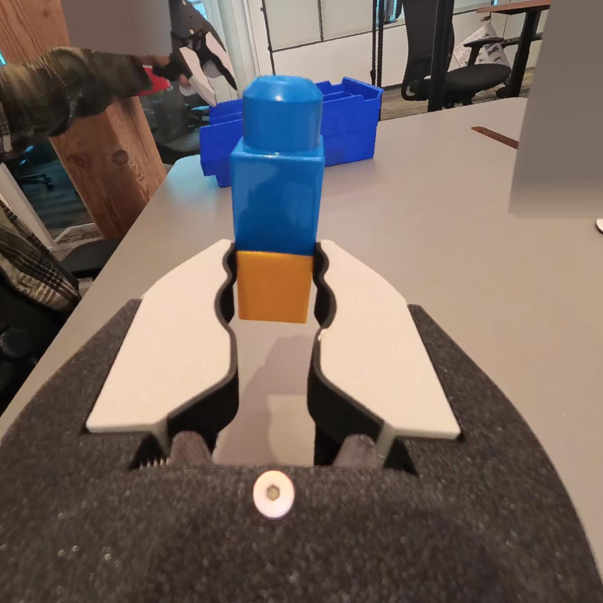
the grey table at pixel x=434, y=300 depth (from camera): 27.8 cm
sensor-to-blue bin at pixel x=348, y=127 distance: 49.1 cm
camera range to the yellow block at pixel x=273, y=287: 13.5 cm
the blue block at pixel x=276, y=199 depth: 10.9 cm
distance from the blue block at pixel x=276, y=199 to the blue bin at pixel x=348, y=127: 45.8 cm
